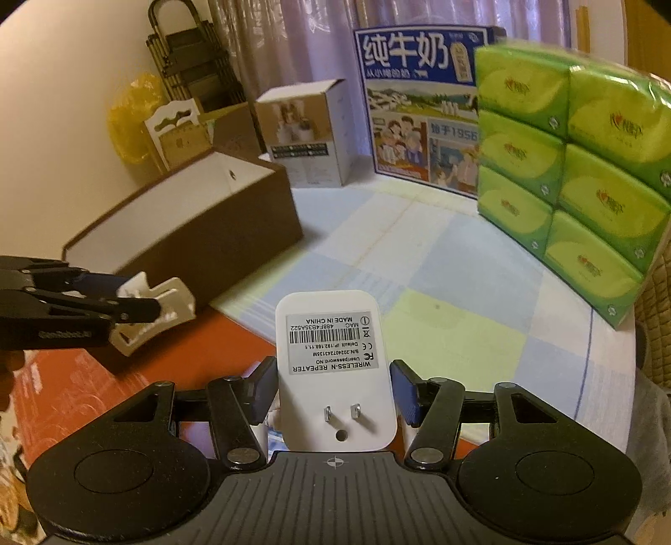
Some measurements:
[INFO] the spot at pixel column 497, row 71 range from camera (centimeters): 25.1
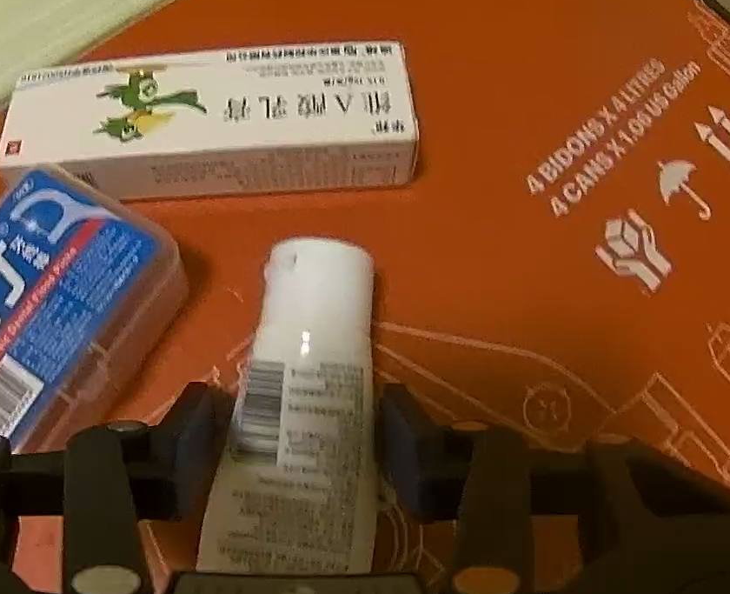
[INFO] the spot at pixel column 446, row 360 range from camera (centimeters): 18.1
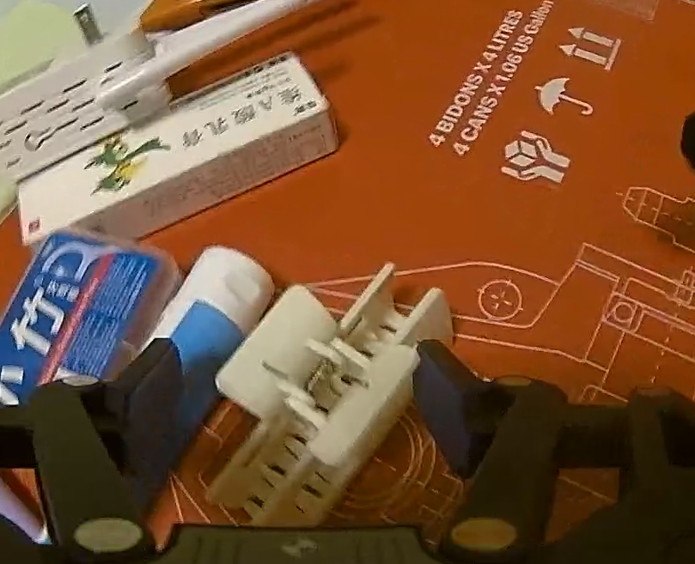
[INFO] the spot at pixel column 526, row 472 range from camera (centimeters): 7.8
